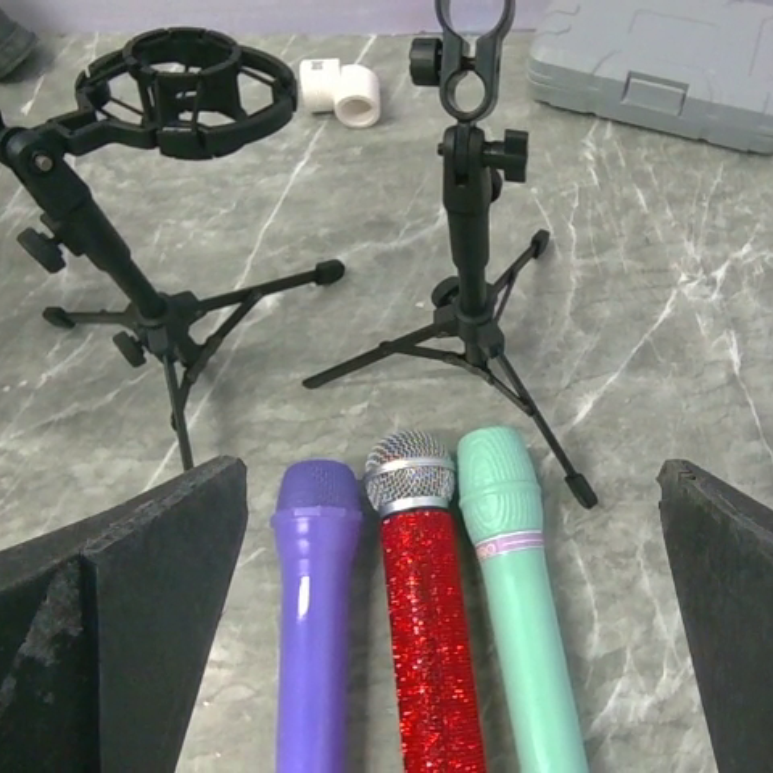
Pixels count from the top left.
Query: Relative to the gripper, how far over to the left or right is the small tripod seen at (480, 161), in cm?
Result: 0.7 right
Query: Relative to the gripper, how far over to the left or right is the tripod stand seen at (186, 63), in cm?
Result: 13.7 left
Query: I need the approach-axis distance from the fingertips to the tripod stand seen at (186, 63). Use cm.
Result: 25.6
